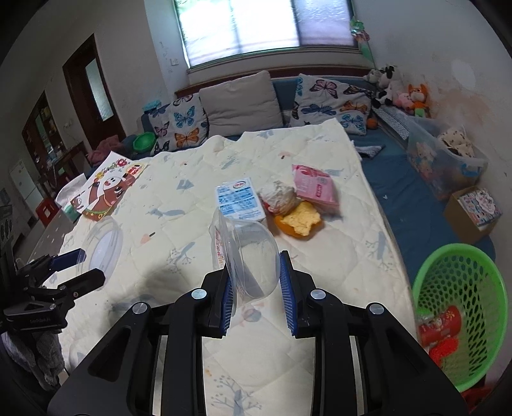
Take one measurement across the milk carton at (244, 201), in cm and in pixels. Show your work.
Physical size ≈ 6.2 cm
Edge pixels: (217, 207), (259, 198)
Apparent size = √((259 - 217)² + (207 - 198)²) = 43 px
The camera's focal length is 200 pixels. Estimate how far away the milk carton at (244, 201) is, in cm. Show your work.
Depth = focal length · physical size / apparent size = 200 · 6.2 / 43 = 28.8 cm
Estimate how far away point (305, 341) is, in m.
0.167
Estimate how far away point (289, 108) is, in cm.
142.2
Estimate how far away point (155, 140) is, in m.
1.614
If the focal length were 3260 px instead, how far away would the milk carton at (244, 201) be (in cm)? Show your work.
Depth = focal length · physical size / apparent size = 3260 · 6.2 / 43 = 470.0 cm
